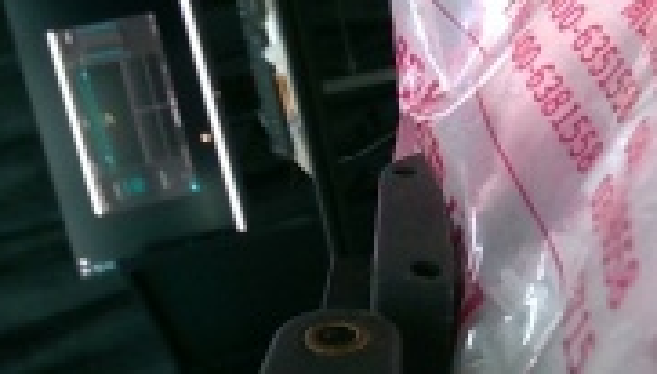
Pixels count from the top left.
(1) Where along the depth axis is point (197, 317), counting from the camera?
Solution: 181.8 centimetres
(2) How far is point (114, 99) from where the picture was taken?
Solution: 175.6 centimetres
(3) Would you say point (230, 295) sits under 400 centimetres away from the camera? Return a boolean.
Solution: true
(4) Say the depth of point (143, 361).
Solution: 207.8 centimetres
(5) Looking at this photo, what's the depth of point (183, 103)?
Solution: 176.9 centimetres
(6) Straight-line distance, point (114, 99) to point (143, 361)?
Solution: 71.0 centimetres
